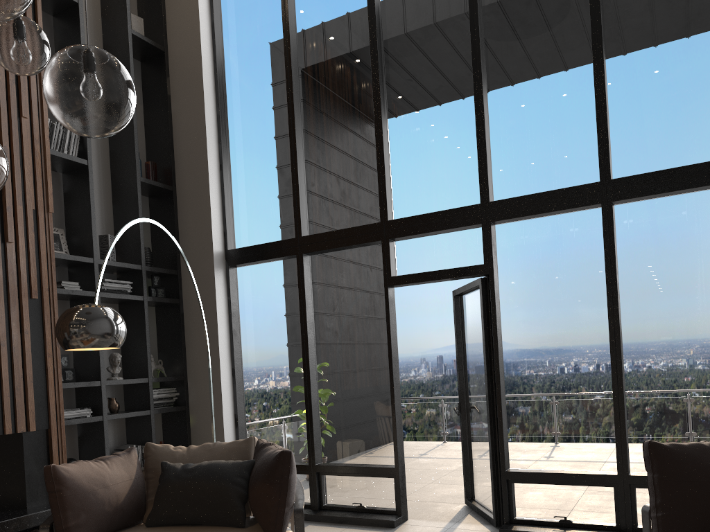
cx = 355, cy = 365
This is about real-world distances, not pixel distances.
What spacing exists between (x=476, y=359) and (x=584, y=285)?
110 centimetres

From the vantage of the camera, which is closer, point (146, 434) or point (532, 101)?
point (532, 101)

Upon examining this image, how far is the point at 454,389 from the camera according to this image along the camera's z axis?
23.0m

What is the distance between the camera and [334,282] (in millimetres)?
5404

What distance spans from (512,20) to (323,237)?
7.27 ft

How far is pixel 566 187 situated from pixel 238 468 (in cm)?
306

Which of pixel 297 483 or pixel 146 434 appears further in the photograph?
pixel 146 434

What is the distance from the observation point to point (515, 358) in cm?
465

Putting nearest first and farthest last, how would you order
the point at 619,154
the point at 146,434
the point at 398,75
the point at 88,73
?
the point at 88,73, the point at 619,154, the point at 398,75, the point at 146,434

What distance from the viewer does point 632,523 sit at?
13.9 feet

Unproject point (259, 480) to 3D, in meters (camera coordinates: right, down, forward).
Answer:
(-0.55, 0.67, 3.49)

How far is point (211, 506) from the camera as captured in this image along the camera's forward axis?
3.66 metres

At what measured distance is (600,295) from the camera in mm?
4350

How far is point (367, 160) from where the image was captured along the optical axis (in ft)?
17.1

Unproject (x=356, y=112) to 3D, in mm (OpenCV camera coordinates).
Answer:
(15, -2184, 5252)

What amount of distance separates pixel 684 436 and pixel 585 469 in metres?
0.69

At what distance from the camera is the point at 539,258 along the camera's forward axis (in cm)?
454

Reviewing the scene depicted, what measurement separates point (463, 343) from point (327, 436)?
58.4 inches

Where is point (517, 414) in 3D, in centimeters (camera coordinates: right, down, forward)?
(125, 38, 466)

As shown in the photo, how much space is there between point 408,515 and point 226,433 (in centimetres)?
186

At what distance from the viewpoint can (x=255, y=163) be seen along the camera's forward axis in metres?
5.79

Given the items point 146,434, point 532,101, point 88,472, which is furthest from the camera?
point 146,434

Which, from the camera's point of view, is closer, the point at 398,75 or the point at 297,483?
the point at 297,483
